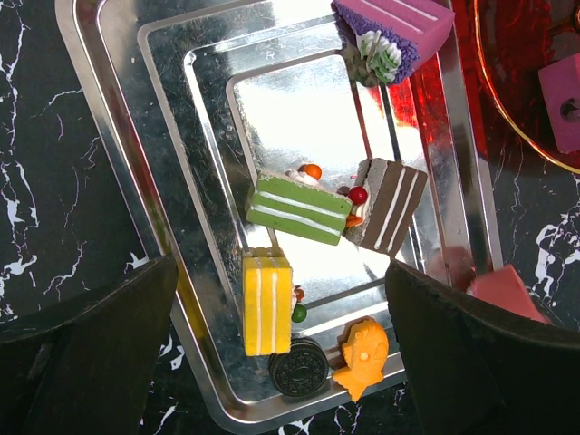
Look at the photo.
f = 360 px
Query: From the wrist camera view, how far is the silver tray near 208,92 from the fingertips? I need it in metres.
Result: 0.145 metres
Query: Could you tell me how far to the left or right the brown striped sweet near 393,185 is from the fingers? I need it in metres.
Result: right by 0.076 metres
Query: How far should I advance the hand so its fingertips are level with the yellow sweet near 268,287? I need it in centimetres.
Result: 3.7 centimetres
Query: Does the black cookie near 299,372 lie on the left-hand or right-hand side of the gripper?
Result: right
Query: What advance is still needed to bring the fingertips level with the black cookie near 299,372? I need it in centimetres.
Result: 0.5 centimetres
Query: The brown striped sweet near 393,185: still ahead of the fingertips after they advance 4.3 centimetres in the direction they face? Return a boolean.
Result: true
